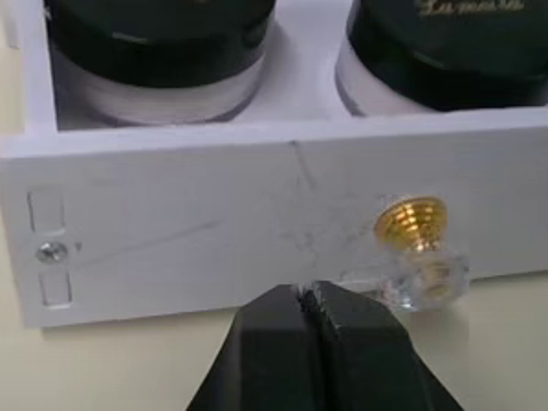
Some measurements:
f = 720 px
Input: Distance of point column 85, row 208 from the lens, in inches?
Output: Around 4.9 inches.
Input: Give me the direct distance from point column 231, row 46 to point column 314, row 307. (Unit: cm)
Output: Around 9.5 centimetres.
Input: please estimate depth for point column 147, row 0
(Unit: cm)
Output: Around 16.6 centimetres.
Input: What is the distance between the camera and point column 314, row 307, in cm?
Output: Around 8.7 centimetres.
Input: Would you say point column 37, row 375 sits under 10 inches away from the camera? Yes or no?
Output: Yes.
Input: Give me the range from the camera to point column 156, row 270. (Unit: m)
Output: Around 0.137 metres.
